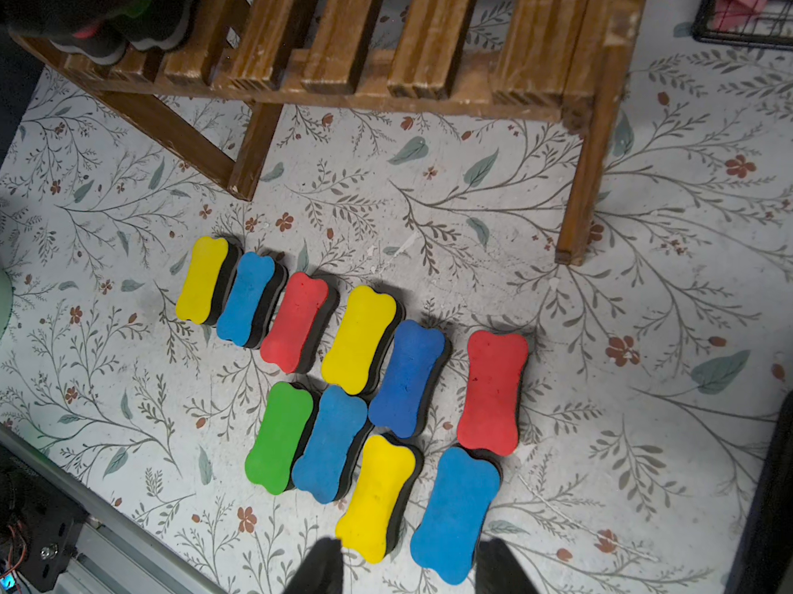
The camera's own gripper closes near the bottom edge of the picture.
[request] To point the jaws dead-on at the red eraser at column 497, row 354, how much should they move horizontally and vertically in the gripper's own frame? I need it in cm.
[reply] right by 5.2 centimeters and down by 3.2 centimeters
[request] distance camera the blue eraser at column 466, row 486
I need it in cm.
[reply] 24.1 centimeters
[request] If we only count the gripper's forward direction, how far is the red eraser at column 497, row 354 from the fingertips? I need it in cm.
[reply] 15.5 centimeters
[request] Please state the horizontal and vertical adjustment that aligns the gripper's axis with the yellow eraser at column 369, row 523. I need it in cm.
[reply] left by 2.9 centimeters and down by 12.7 centimeters
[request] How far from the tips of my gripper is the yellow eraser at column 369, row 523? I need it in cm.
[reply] 17.3 centimeters
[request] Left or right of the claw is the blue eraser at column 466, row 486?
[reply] right
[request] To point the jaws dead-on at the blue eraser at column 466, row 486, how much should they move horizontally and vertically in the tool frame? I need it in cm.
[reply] right by 3.2 centimeters and down by 9.8 centimeters
